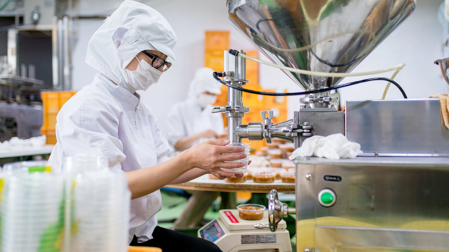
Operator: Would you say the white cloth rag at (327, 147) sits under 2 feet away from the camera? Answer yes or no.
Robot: No
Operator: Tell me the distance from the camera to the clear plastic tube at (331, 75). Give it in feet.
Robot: Approximately 3.9 feet
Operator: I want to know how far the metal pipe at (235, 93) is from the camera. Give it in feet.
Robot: Approximately 4.4 feet
